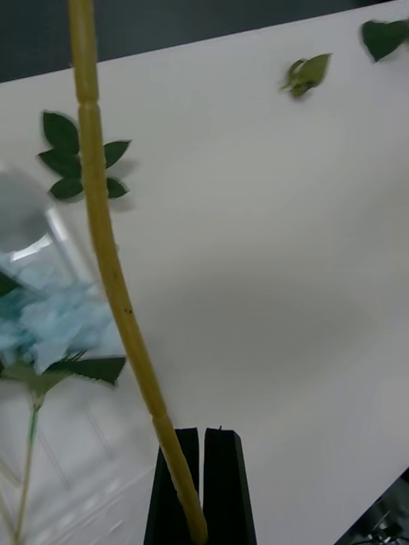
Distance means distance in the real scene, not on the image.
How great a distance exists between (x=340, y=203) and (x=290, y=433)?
0.360 m

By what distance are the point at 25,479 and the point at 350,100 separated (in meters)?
0.738

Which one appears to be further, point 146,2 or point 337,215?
point 146,2

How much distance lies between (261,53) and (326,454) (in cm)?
63.1

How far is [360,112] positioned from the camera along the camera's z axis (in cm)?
60.1

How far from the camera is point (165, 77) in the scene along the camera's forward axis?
1.608 feet

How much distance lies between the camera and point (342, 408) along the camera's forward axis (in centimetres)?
47.5

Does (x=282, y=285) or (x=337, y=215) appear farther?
(x=337, y=215)

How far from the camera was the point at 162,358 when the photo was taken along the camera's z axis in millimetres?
412

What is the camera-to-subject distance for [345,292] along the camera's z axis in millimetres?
514

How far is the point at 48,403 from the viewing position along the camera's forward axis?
0.357 meters

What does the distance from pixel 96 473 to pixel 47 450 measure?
58 millimetres

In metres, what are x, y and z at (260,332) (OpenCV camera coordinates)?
(0.079, 0.082, 0.458)

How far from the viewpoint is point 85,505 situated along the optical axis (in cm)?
34.8

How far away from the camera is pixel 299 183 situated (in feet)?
1.731

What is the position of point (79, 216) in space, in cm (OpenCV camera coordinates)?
(-15.3, -7.0, 41.5)

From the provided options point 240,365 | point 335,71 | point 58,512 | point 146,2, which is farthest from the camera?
point 146,2

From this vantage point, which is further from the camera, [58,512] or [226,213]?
[226,213]

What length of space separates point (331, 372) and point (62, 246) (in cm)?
39.7

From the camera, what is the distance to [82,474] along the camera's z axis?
0.353m

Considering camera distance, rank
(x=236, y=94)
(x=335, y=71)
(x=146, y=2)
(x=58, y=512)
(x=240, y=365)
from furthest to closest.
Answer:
(x=146, y=2) > (x=335, y=71) > (x=236, y=94) > (x=240, y=365) > (x=58, y=512)

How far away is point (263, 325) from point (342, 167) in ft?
1.023

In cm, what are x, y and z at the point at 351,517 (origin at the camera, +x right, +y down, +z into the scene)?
(20.2, 33.3, 44.8)
